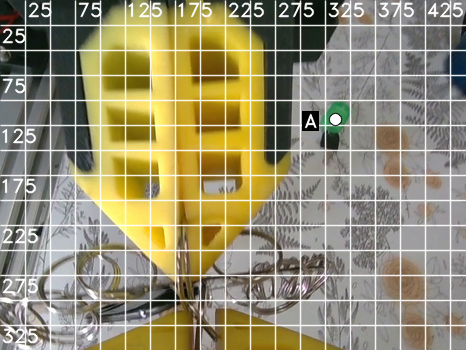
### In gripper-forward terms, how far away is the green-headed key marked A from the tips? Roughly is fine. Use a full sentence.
Moving straight along its axis, the tool tip reaches the level of the green-headed key marked A after 26 cm.

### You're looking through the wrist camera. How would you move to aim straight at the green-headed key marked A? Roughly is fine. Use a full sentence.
In the plane at right angles to the fingers, the tool must move to align with the green-headed key marked A by 14 cm to the right and 1 cm up.

